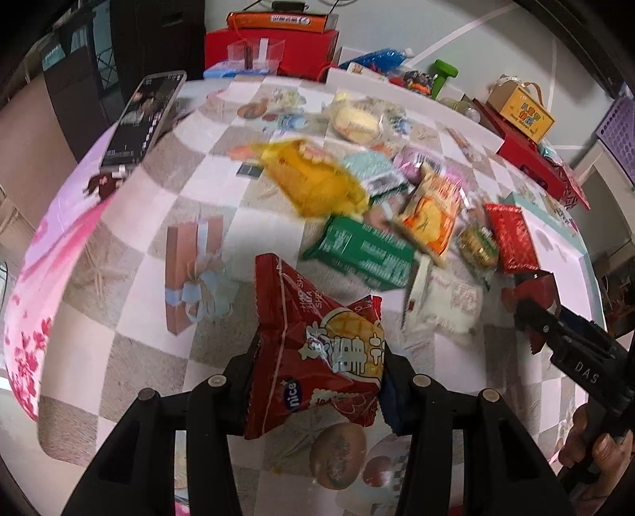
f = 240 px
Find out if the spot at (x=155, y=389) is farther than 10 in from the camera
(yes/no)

no

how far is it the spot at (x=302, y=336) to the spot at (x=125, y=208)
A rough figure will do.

They're about 7 in apart.

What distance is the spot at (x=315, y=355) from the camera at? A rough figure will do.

It's roughly 3 in from the lens.

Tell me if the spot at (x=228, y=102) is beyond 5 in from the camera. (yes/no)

yes

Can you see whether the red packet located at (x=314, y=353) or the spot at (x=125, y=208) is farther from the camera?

Probably the spot at (x=125, y=208).

